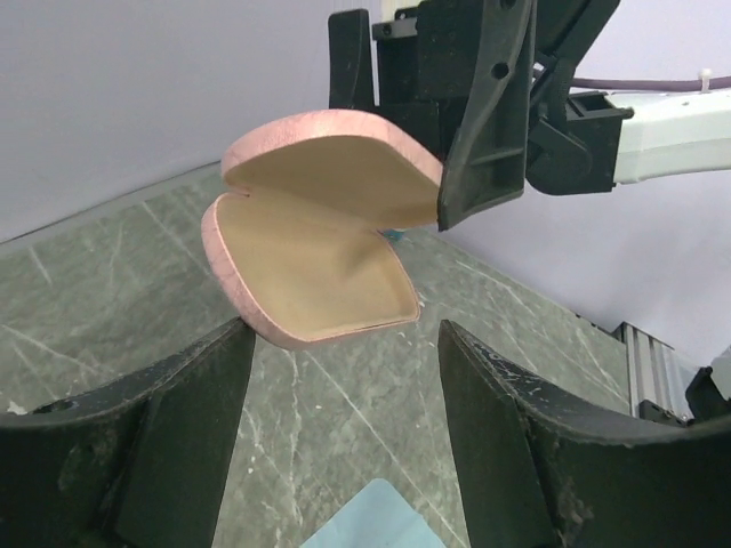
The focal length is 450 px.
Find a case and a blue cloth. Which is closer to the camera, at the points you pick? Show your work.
Case: pixel (303, 262), depth ~ 18.4 cm
Blue cloth: pixel (377, 520), depth ~ 38.3 cm
Compare the depths: 18.4 < 38.3
Closer: case
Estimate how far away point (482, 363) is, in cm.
10.2
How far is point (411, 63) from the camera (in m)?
0.26
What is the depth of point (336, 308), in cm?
18.3
